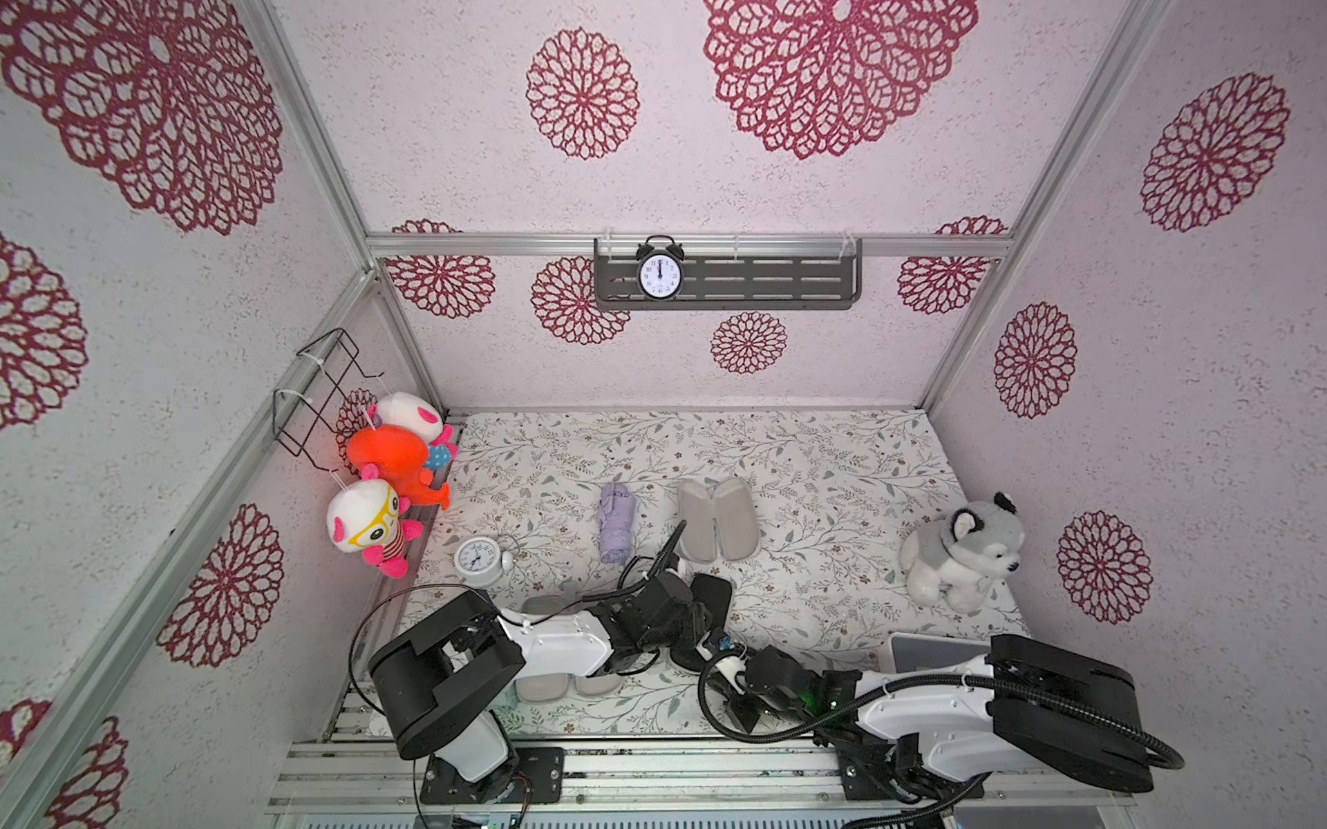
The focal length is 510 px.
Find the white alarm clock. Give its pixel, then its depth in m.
(479, 560), 0.946 m
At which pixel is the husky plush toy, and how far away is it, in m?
(951, 562), 0.860 m
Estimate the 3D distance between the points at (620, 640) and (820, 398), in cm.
86.0
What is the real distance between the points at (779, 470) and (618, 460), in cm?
35.8
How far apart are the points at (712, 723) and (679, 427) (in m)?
0.700
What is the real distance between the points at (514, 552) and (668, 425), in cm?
46.2
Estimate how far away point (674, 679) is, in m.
0.849
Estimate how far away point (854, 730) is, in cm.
60.7
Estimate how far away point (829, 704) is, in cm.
64.8
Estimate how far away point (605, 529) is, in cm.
99.3
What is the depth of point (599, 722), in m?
0.806
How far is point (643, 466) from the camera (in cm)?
113.2
